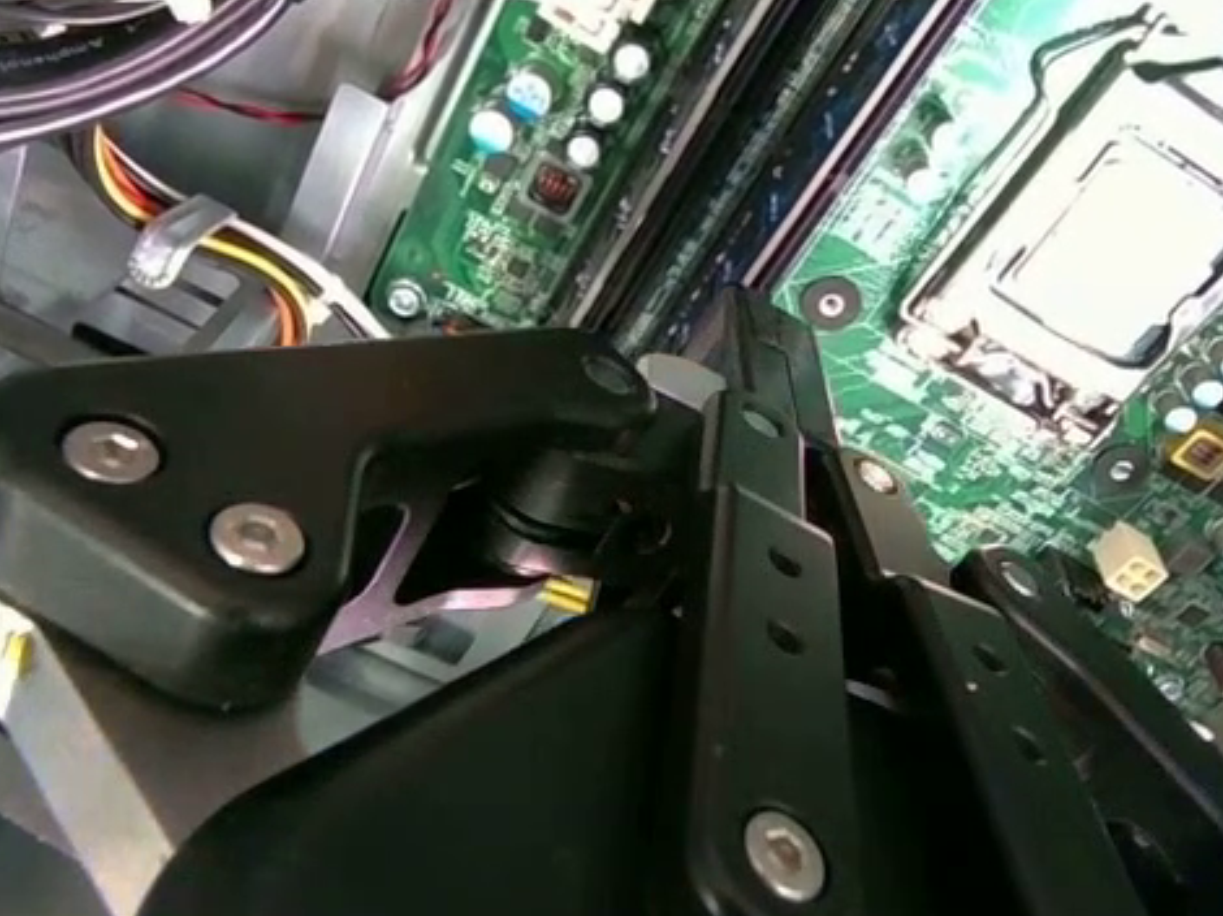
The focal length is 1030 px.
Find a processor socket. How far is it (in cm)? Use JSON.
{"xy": [1135, 196], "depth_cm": 18.3}
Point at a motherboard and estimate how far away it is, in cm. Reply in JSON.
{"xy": [1154, 279], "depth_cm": 19.1}
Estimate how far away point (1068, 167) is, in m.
0.18
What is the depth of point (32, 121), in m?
0.13
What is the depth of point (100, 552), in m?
0.07
